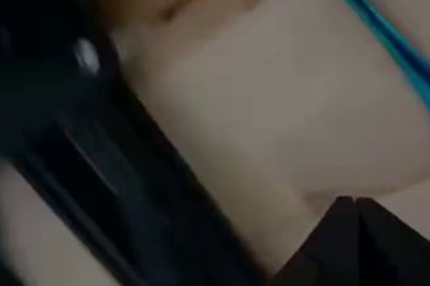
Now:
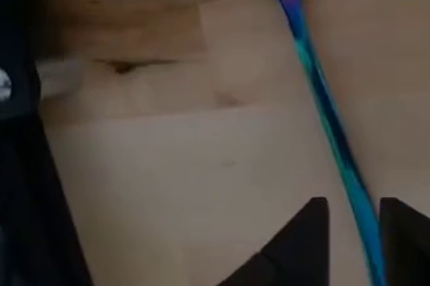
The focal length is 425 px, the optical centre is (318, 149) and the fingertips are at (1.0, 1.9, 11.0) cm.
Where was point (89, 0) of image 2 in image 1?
out of view
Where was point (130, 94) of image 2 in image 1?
[180, 34]
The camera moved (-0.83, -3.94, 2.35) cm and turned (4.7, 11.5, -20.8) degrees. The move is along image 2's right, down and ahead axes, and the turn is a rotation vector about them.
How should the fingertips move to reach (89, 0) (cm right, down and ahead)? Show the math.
Match in image 1: out of view, so can't triangulate
Estimated depth ≈ 13.7 cm
Right of the camera ≈ -7.5 cm
Down from the camera ≈ -4.9 cm
From the fingertips = (right, down, depth) - fingertips = (-7.5, -4.9, 13.7) - (1.0, 1.9, 11.0) = (-8.5, -6.8, 2.7) cm
Between the fingers? no
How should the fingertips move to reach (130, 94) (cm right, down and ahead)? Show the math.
Match in image 1: (180, 34)
Lens distortion: small
Corrected for the turn = (180, 34) rotated by (-4.7, -11.5, 20.8) degrees = (133, 3)
Shift in y = 3 - 94 = -91 px
Pixels from centre = 3 - 149 = -146 px
Depth = (focal length · move down - pixels from centre · move ahead) / shift = (425 · (-3.94) - (-146) · 2.35) / (-91) = (-1674.5 - (-343.1)) / (-91) = -1331.4 / (-91) = 14.6 cm
Right of the camera = (x - centre x) · depth / focal length = (130 - 318) · 14.6 / 425 = -6.5 cm
Down from the camera = (y - centre y) · depth / focal length = (94 - 149) · 14.6 / 425 = -1.9 cm
From the fingertips = (right, down, depth) - fingertips = (-6.5, -1.9, 14.6) - (1.0, 1.9, 11.0) = (-7.5, -3.8, 3.6) cm
Between the fingers? no
